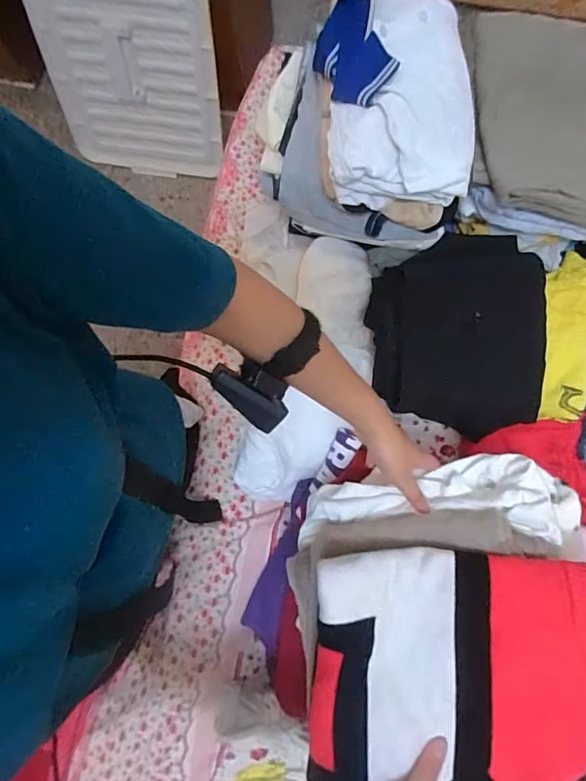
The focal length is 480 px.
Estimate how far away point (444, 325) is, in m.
0.659
